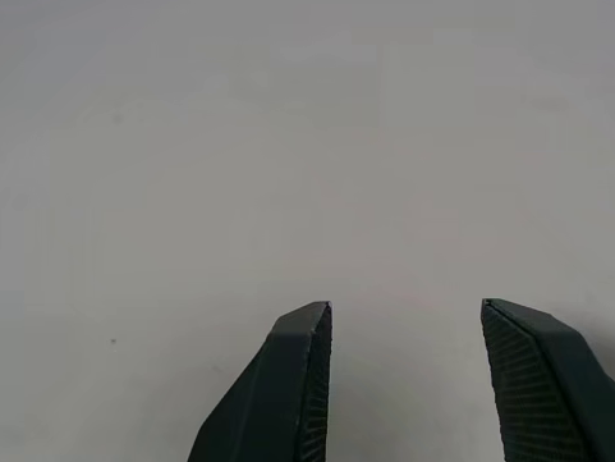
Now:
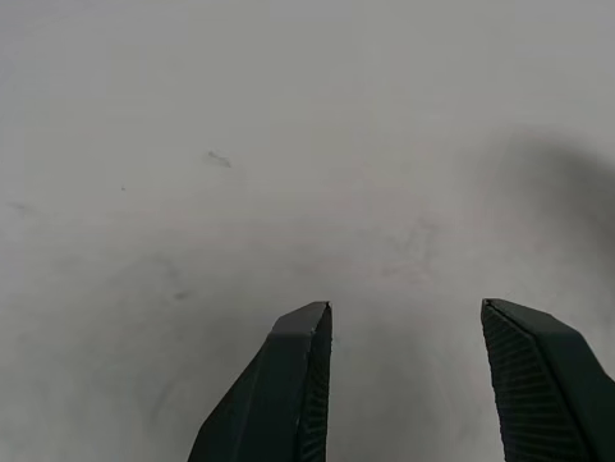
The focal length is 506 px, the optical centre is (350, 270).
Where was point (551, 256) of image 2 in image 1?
hidden
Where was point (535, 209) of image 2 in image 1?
hidden
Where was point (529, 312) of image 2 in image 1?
on the gripper
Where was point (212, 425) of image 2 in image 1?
on the gripper
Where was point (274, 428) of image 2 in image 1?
on the gripper
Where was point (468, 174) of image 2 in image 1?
hidden
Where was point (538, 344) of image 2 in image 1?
on the gripper
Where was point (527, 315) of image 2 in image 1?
on the gripper
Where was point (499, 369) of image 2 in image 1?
on the gripper
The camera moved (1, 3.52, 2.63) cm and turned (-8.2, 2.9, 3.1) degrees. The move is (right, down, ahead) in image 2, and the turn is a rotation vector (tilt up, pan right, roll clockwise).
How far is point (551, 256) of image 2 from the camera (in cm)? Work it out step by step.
Same point in image 1: hidden, so can't triangulate
Estimated depth ~ 16.3 cm
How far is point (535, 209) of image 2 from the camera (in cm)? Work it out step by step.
Same point in image 1: hidden, so can't triangulate
Estimated depth ~ 17.3 cm
